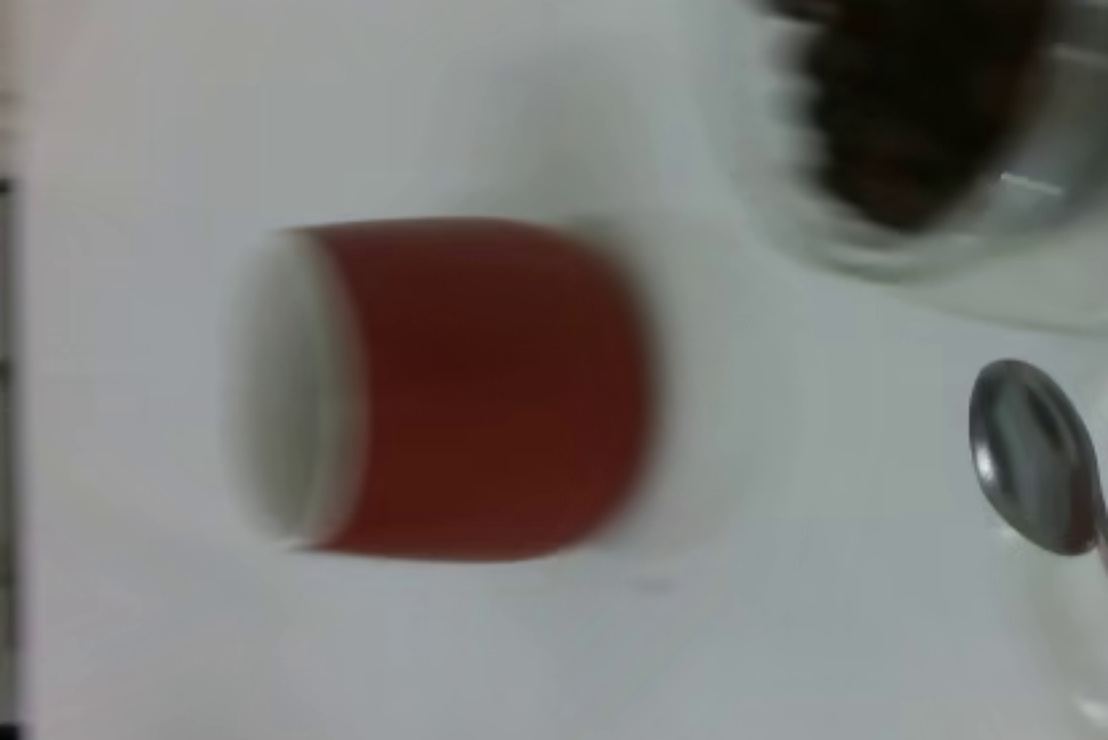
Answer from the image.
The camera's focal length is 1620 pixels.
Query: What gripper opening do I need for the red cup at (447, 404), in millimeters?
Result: about 108 mm
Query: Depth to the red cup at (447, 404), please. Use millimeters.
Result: about 388 mm
